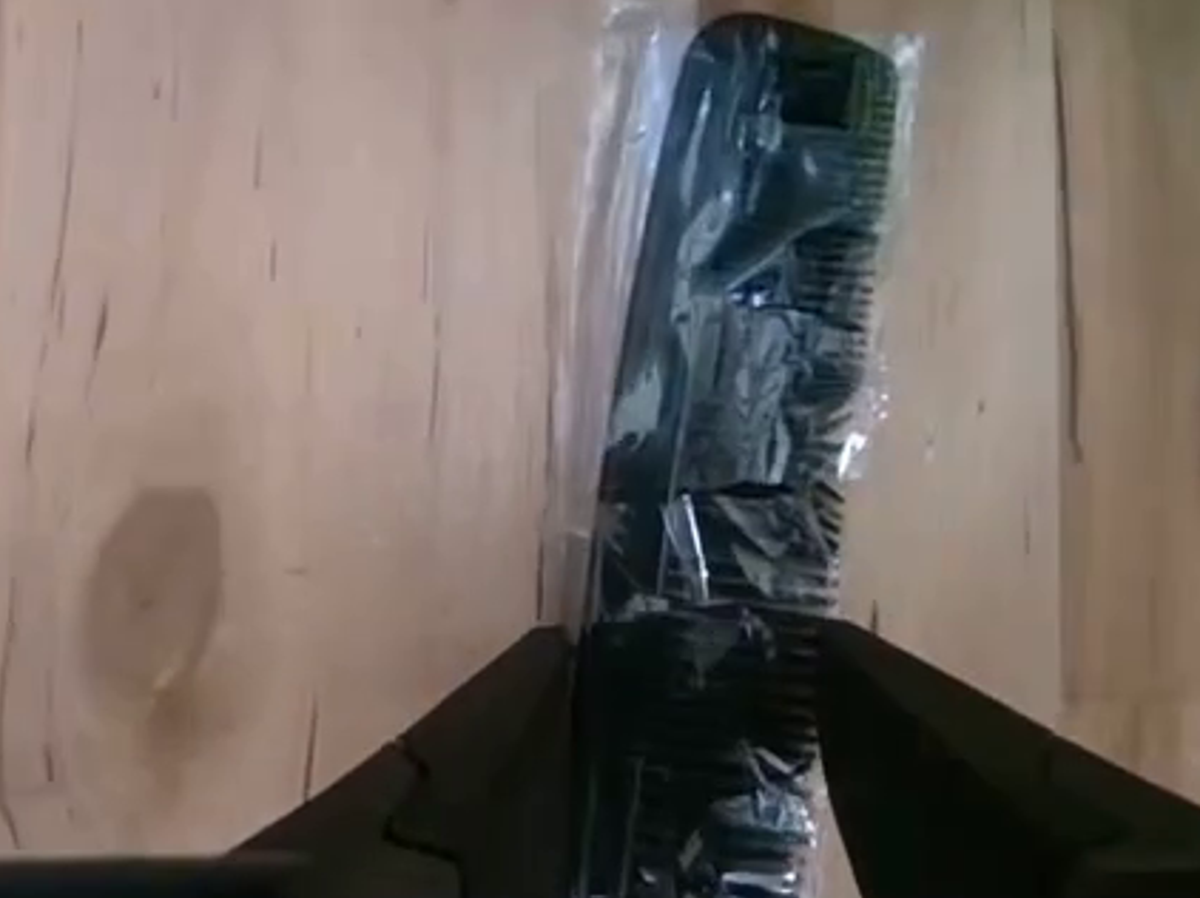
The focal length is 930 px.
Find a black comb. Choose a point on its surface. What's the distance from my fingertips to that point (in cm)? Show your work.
Where the fingertips would meet: at (709, 661), depth ≈ 10.9 cm
Black comb: at (749, 314), depth ≈ 9.4 cm
Ahead = object depth − fingertip depth = 9.4 − 10.9 = -1.5 cm
Right of the fingertips ≈ 0.3 cm
Down from the fingertips ≈ -3.8 cm
Total distance = √(ahead² + right² + down²) = √((-1.5)² + 0.3² + (-3.8)²) = 4.1 cm
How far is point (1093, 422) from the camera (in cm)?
10.2
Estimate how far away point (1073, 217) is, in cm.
10.3
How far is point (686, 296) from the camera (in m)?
0.094
